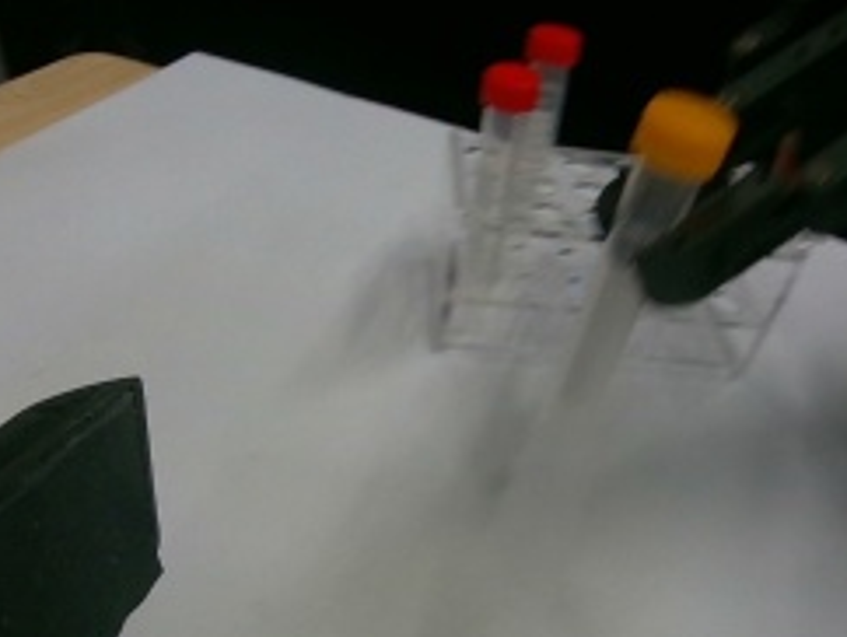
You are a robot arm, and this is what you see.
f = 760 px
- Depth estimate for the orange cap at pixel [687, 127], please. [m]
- about 0.17 m
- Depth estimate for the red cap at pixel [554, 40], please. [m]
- about 0.32 m
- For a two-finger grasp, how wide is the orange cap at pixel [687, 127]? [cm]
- about 2 cm
